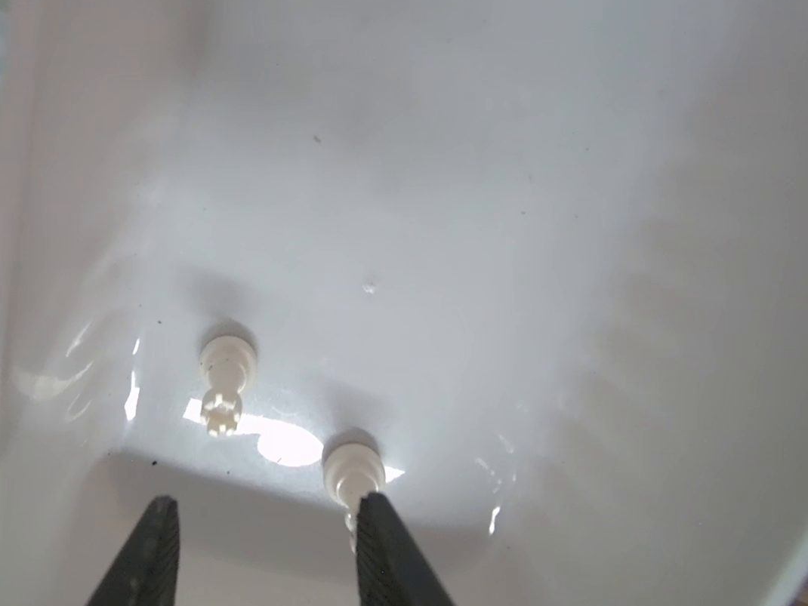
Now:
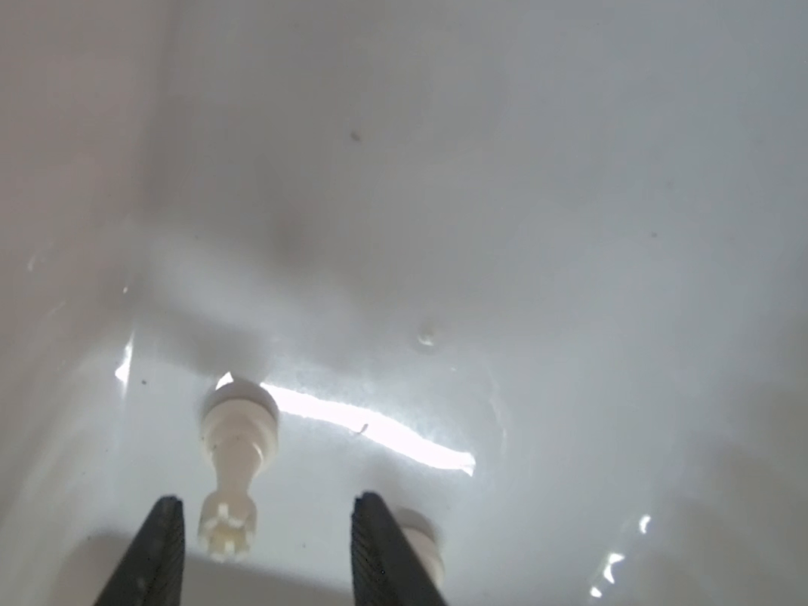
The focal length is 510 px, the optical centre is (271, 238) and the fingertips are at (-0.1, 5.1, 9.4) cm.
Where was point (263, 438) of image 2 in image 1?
[247, 361]
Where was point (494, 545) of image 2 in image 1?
[425, 460]
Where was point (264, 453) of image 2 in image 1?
[248, 370]
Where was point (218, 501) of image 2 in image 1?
[214, 395]
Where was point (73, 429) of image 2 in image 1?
[104, 356]
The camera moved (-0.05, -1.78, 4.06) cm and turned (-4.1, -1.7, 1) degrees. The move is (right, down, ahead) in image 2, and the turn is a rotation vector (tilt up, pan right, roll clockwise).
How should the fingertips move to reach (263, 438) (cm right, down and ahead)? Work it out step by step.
Match in image 1: (247, 361)
Lens distortion: small
With the camera's turn undone = (247, 361) rotated by (4.1, 1.7, -1) degrees = (264, 323)
Parallax in y = 323 - 438 = -115 px
Pixels from centre = 323 - 238 = 85 px
Depth = (focal length * move down - pixels from centre * move ahead) / parallax = (510 * (-1.78) - 85 * 4.06) / (-115) = (-907.8 - 345.1) / (-115) = -1252.9 / (-115) = 10.9 cm
Right of the camera: about -0.2 cm
Down from the camera: about 4.0 cm
From the fingertips = (right, down, depth) - fingertips = (-0.2, 4.0, 10.9) - (-0.1, 5.1, 9.4) = (-0.1, -1.1, 1.5) cm
Between the fingers? no
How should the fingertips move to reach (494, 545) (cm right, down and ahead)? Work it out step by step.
Match in image 1: (425, 460)
Lens distortion: small
With the camera's turn undone = (425, 460) rotated by (4.1, 1.7, -1) degrees = (441, 417)
Parallax in y = 417 - 545 = -128 px
Pixels from centre = 417 - 238 = 179 px
Depth = (focal length * move down - pixels from centre * move ahead) / parallax = (510 * (-1.78) - 179 * 4.06) / (-128) = (-907.8 - 726.74) / (-128) = -1634.54 / (-128) = 12.8 cm
Right of the camera: about 5.6 cm
Down from the camera: about 7.2 cm
From the fingertips = (right, down, depth) - fingertips = (5.6, 7.2, 12.8) - (-0.1, 5.1, 9.4) = (5.7, 2.1, 3.4) cm
Between the fingers? no
